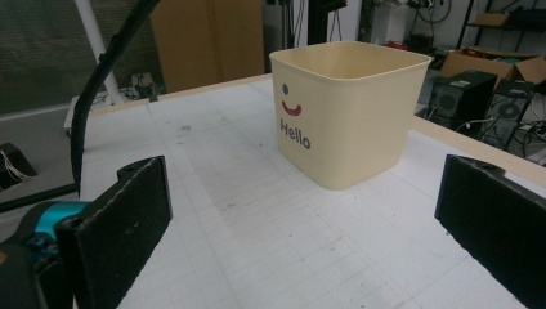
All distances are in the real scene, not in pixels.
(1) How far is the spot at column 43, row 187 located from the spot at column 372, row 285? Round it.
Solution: Somewhere around 1.7 m.
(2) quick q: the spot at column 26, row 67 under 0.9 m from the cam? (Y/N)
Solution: N
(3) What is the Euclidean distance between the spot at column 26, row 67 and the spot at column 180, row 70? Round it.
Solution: 1.2 m or so.
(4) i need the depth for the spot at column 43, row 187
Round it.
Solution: Roughly 1.4 m.
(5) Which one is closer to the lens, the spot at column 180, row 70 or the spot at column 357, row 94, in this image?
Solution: The spot at column 357, row 94 is closest.
